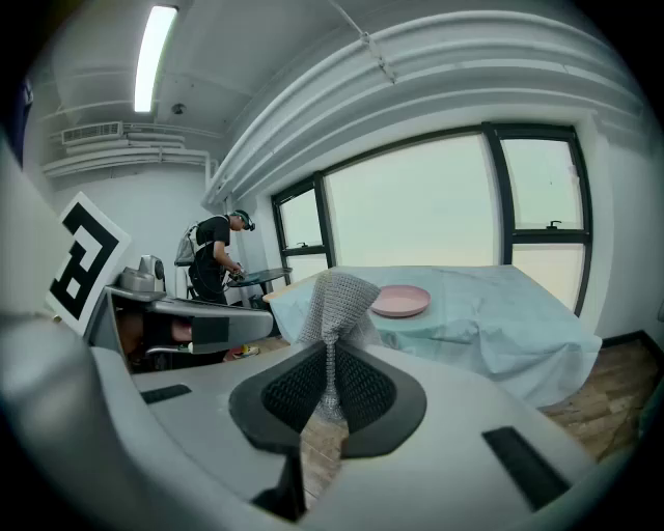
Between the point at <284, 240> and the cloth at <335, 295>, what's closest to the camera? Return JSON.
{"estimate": "cloth at <335, 295>"}
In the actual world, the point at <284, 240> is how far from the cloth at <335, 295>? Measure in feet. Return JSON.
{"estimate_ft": 7.7}
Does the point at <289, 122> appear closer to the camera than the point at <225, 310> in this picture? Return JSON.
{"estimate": false}
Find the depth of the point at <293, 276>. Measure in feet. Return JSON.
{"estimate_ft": 7.8}
